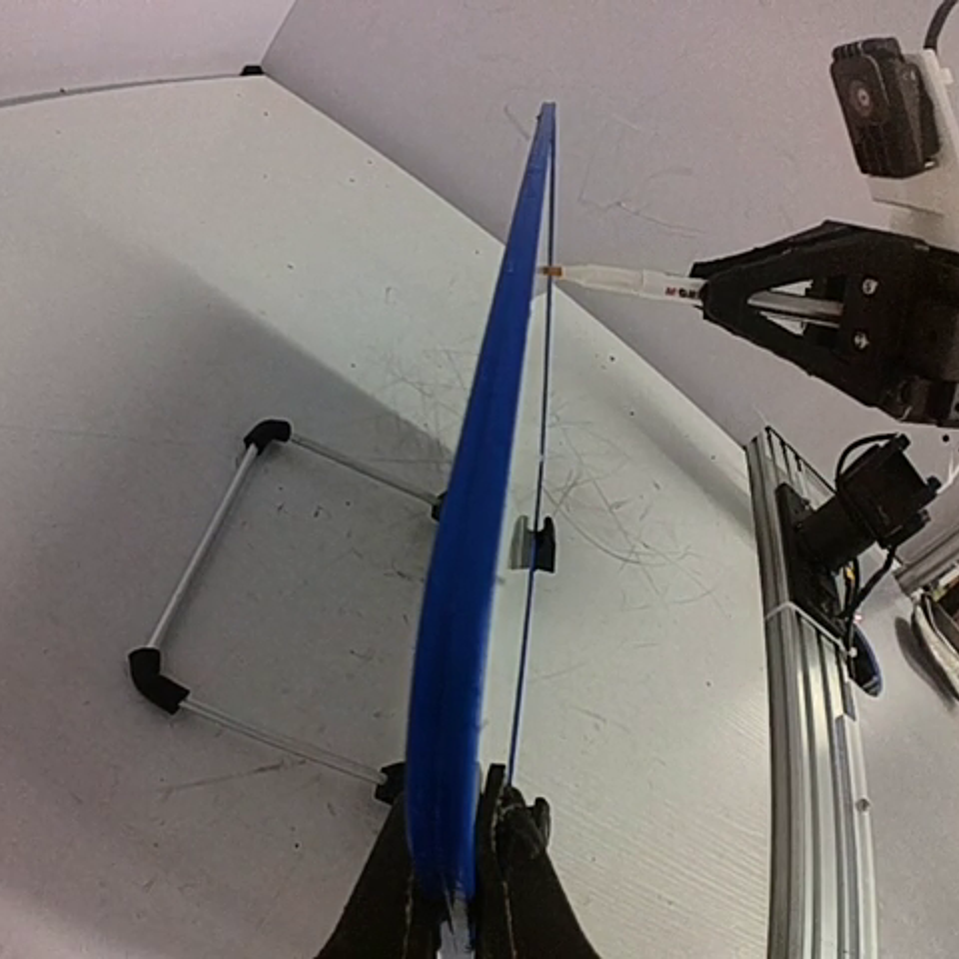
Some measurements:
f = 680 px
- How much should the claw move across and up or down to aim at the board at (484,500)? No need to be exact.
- right: 0 centimeters; up: 6 centimeters
